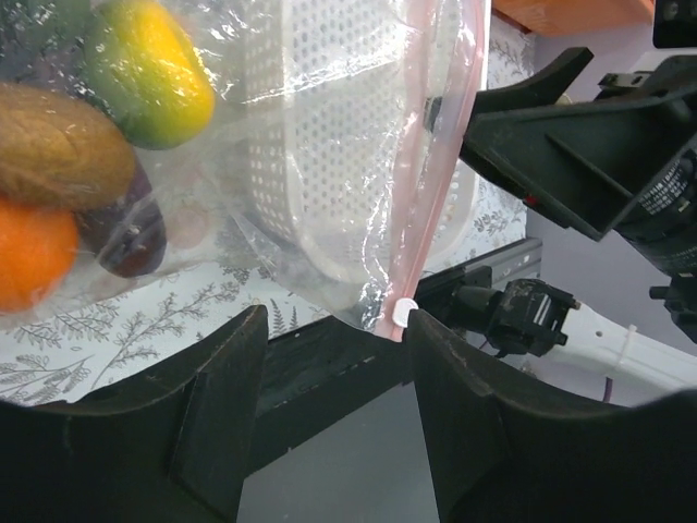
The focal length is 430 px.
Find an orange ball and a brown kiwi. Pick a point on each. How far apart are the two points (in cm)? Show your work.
Orange ball: at (39, 240), depth ≈ 18.5 cm
Brown kiwi: at (66, 158), depth ≈ 17.0 cm
Gap across the image ≈ 3.8 cm
Depth gap = 18.5 - 17.0 = 1.5 cm
Distance = √(gap across the image² + depth gap²) = √(3.8² + 1.5²) = 4.1 cm
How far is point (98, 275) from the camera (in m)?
0.26
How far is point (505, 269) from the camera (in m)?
0.70
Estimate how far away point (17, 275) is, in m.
0.18
